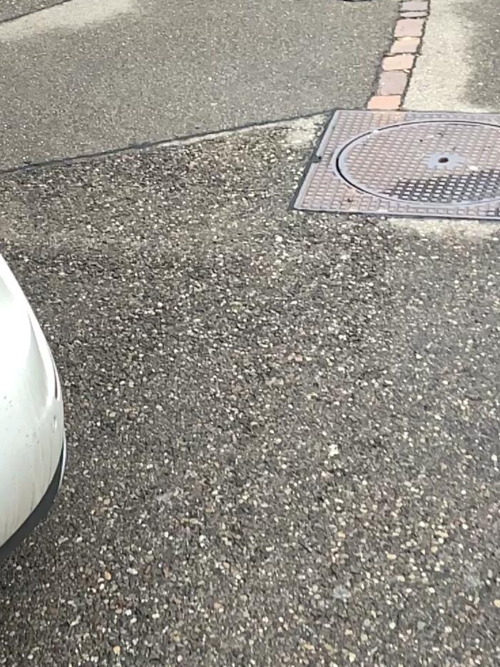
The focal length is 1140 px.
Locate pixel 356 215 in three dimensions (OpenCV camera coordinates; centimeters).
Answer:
(31, -35, 332)

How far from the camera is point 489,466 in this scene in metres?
2.33

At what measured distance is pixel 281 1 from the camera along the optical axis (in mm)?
4946

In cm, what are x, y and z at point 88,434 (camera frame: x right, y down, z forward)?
(-35, 22, 246)

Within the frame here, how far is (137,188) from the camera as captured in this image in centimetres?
352

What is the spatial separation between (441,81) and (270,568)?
8.59ft

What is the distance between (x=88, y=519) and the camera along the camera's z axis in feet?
7.32

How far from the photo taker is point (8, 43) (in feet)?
15.2

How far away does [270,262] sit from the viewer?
3.08 meters

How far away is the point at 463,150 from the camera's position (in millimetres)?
3649

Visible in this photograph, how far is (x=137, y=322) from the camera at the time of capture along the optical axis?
2.84 m

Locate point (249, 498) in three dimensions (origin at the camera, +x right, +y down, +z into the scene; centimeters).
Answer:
(0, 33, 226)

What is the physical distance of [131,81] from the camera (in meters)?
4.27
